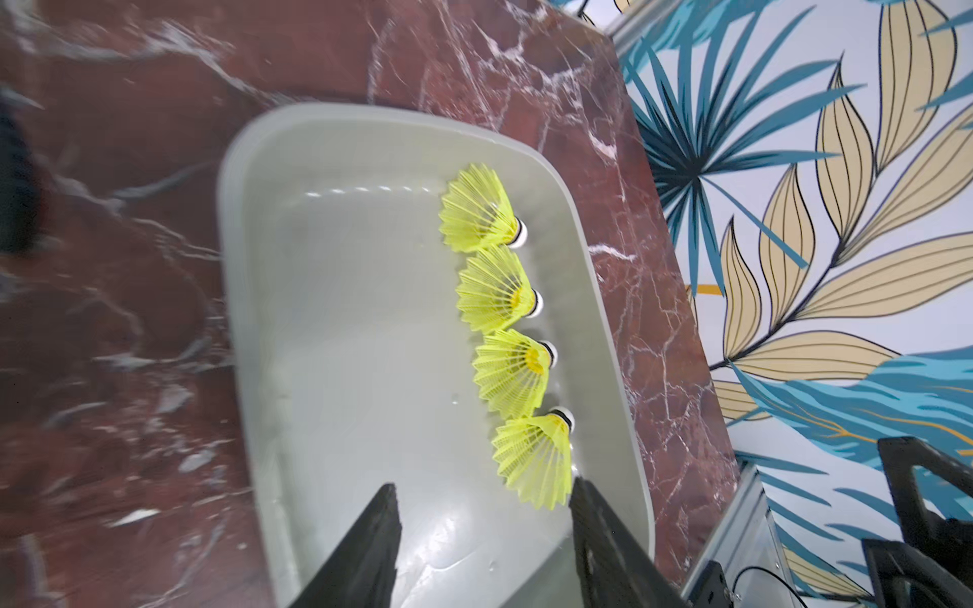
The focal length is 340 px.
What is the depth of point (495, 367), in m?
0.285
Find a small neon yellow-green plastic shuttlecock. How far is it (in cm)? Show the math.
Position in the image: (532, 444)
Opposite edges: (493, 456), (570, 459)
Size in pixels = sqrt((570 - 493)^2 + (459 - 456)^2) = 77 px
True size: about 6.1 cm
Distance = focal length * true size / size in pixels = 340 * 6.1 / 77 = 26.9 cm
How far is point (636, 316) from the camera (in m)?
0.450
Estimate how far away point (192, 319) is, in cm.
18.2
